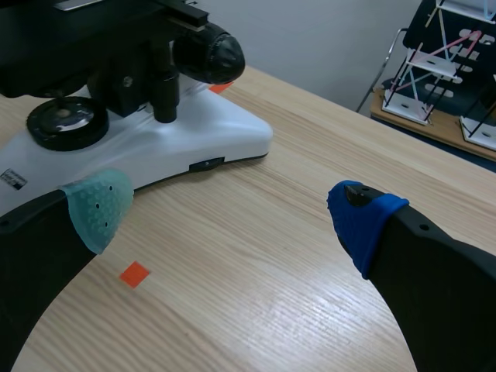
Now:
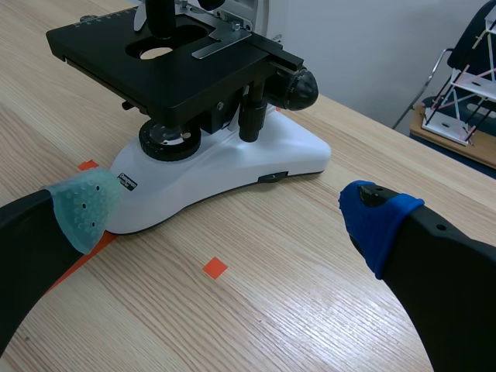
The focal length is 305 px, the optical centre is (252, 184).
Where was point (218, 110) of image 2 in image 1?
[126, 87]
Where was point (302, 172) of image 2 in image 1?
[242, 157]
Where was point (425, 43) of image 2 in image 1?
[381, 24]
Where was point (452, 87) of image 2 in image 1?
[409, 66]
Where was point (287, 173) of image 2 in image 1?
[223, 159]
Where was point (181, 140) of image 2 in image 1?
[81, 125]
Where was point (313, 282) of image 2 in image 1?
[253, 281]
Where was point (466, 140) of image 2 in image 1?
[426, 120]
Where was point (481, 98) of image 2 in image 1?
[437, 78]
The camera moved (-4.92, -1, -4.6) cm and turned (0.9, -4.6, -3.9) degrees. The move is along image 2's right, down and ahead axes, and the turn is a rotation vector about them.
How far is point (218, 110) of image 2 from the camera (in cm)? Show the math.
Same point in image 1: (126, 87)
Lens distortion: small
Without the rotation = (126, 87) rotated by (-0.9, 4.6, 3.9) degrees = (161, 88)
Disparity in x = 161 - 218 = -57 px
Pixels from centre = 161 - 252 = -91 px
Depth = (focal length · move right - pixels from centre · move ahead) / disparity = (305 · (-4.92) - (-91) · (-4.6)) / (-57) = (-1500.6 - 418.6) / (-57) = -1919.2 / (-57) = 33.7 cm
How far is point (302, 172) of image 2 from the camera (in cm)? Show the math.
Same point in image 1: (242, 157)
Lens distortion: small
Without the rotation = (242, 157) rotated by (-0.9, 4.6, 3.9) degrees = (268, 162)
Disparity in x = 268 - 302 = -34 px
Pixels from centre = 268 - 252 = 16 px
Depth = (focal length · move right - pixels from centre · move ahead) / disparity = (305 · (-4.92) - 16 · (-4.6)) / (-34) = (-1500.6 - (-73.6)) / (-34) = -1427 / (-34) = 42.0 cm
